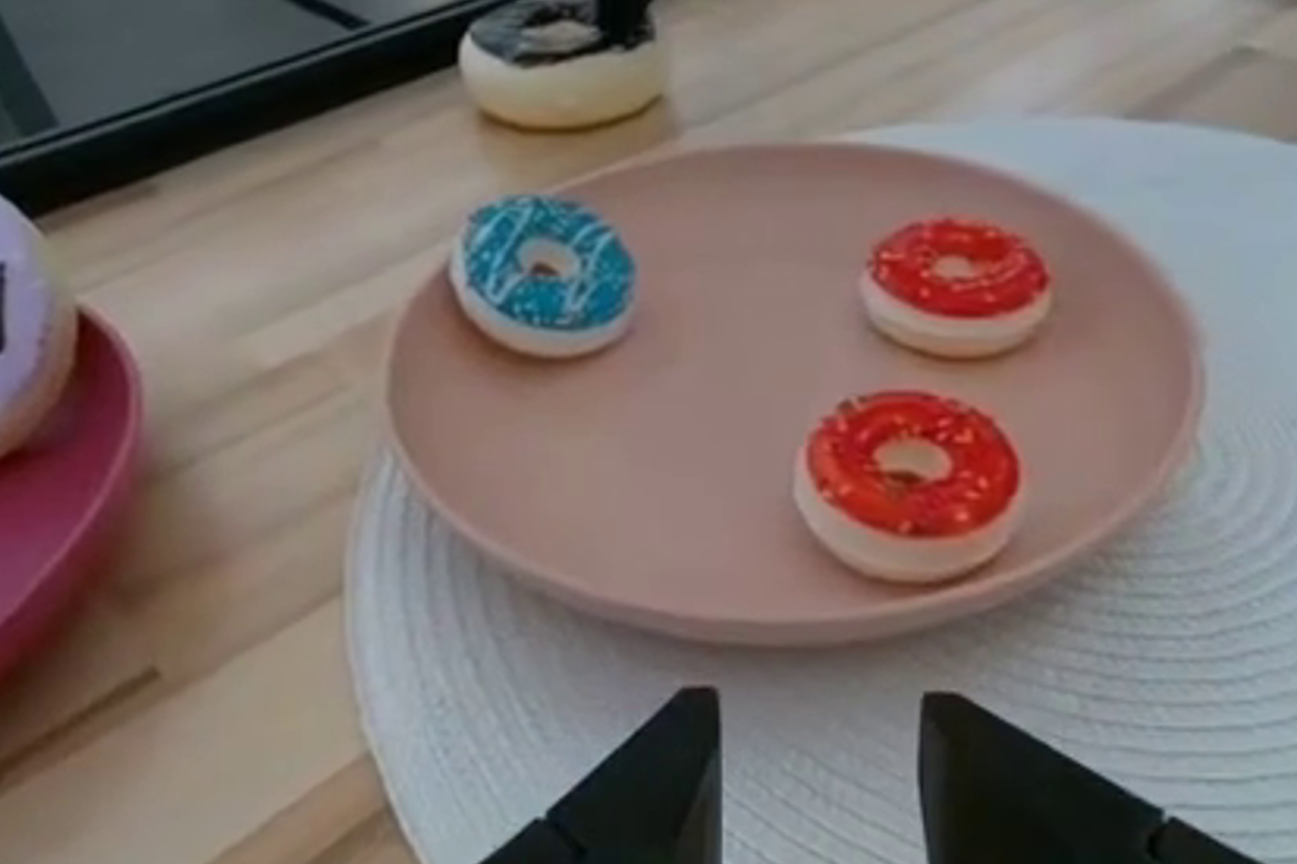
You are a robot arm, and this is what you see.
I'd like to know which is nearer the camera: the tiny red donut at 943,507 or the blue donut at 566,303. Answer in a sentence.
In this photo, of the tiny red donut at 943,507 and the blue donut at 566,303, the one closer to the camera is the tiny red donut.

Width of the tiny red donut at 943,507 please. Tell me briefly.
The tiny red donut at 943,507 measures 4.6 cm across.

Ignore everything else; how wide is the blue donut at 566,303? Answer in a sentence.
The true width of the blue donut at 566,303 is 4.7 cm.

